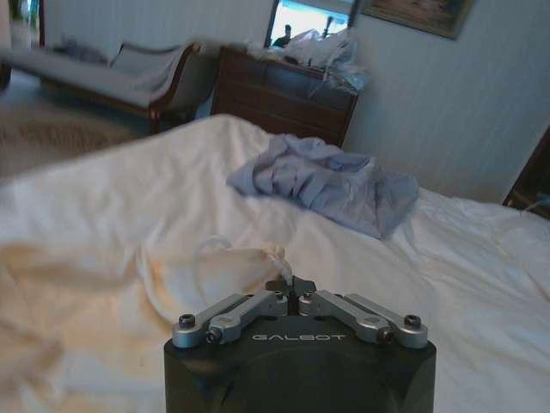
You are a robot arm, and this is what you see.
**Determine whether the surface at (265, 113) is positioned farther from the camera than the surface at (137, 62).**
No.

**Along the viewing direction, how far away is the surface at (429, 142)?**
3.00 m.

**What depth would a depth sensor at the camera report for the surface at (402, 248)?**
0.76 m.

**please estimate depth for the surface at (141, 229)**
0.53 m.

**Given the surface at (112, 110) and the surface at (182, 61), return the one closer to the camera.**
The surface at (182, 61).

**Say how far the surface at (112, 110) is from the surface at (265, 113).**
1.65 m.

